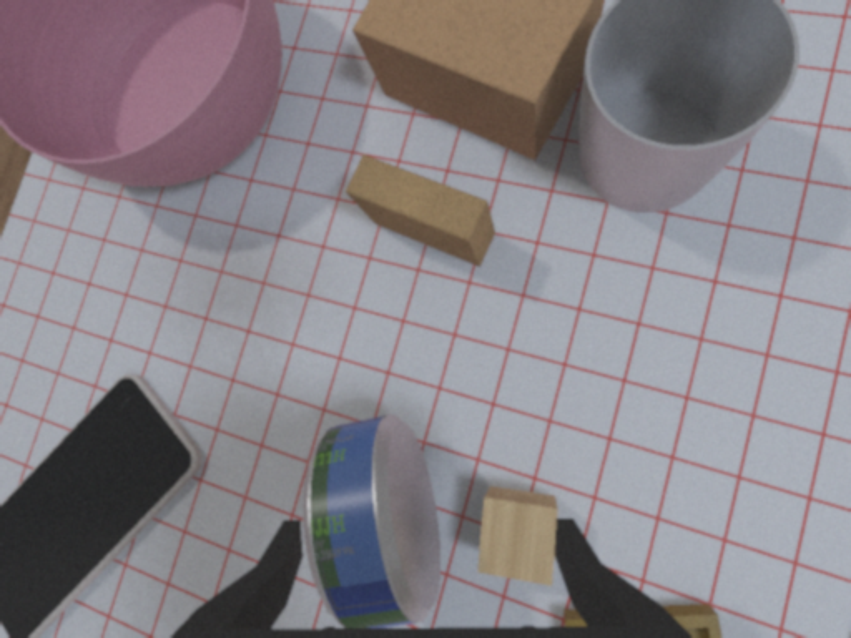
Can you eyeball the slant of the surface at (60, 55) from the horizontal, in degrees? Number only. 72
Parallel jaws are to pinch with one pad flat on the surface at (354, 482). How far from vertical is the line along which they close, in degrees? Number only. 27
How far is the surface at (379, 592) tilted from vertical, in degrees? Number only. 62
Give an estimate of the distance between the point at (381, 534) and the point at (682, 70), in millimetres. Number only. 252
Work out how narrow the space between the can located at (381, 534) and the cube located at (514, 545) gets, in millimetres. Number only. 19
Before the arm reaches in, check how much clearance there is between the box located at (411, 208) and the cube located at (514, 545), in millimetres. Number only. 113
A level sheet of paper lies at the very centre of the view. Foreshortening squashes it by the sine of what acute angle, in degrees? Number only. 75
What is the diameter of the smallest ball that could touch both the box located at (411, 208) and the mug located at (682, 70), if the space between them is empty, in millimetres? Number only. 51
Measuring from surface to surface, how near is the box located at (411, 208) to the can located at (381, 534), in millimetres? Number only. 85
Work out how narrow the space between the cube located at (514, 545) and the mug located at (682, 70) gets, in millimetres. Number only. 146
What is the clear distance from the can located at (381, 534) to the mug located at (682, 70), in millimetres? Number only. 146
